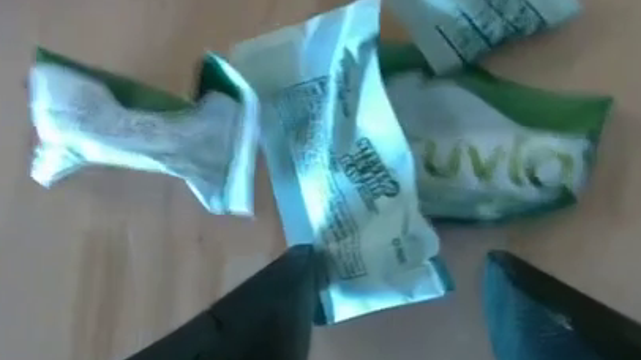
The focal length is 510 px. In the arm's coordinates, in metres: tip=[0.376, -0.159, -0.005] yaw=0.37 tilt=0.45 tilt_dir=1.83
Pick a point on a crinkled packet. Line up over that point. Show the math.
Crinkled packet: at (114, 122)
Going straight down, the gripper lands at: (406, 277)
Gap right in the picture ≈ -0.054 m
Gap up in the picture ≈ 0.029 m
Picture right, in the arm's axes = (cos(yaw), sin(yaw)) = (cos(0.37), sin(0.37)) = (0.932, 0.362)
Picture up, in the arm's axes = (-sin(yaw), cos(yaw)) = (-0.362, 0.932)
Move = gap right * picture right + gap up * picture up = -0.054 * (0.932, 0.362) + 0.029 * (-0.362, 0.932) = (-0.061, 0.007) m
Target = tip + move = (0.376, -0.159) + (-0.061, 0.007) = (0.315, -0.152) m
Distance to move = sqrt((-0.061)^2 + 0.007^2) = 0.061 m
Lined up already (within 0.02 m)? 0.061 >= 0.02, so no
